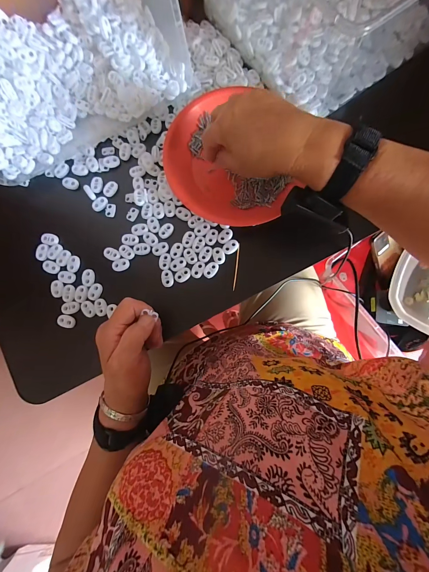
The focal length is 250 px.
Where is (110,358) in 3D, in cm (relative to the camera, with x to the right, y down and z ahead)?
(-10.1, 7.0, 24.3)

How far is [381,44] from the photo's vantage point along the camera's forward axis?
1.165ft

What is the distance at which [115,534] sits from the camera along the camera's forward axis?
0.619 ft

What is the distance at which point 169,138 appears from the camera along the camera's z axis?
13.23 inches

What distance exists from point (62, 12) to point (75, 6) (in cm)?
2.3

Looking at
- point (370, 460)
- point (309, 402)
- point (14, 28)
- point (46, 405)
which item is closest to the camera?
point (370, 460)

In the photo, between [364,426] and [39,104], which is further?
[39,104]

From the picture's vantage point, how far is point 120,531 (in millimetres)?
189

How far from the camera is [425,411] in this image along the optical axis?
19.2 cm

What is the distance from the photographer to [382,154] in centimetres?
21.6

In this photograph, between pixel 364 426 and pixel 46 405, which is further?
pixel 46 405

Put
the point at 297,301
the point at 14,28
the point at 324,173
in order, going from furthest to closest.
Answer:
the point at 297,301 → the point at 14,28 → the point at 324,173

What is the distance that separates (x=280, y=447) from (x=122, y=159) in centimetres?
38.8

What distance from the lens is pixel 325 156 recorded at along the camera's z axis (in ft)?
0.726

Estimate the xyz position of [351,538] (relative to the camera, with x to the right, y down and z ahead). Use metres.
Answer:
(0.072, 0.132, 0.132)

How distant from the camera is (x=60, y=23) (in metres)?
0.327

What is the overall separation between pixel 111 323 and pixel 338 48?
0.474m

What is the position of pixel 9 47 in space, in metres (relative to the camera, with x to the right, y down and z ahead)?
(-0.252, -0.294, 0.310)

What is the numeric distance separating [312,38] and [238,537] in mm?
544

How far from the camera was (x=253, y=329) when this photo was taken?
1.361 feet

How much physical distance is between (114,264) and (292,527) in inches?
12.19

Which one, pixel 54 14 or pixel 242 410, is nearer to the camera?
pixel 242 410

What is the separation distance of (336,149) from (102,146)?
1.028ft
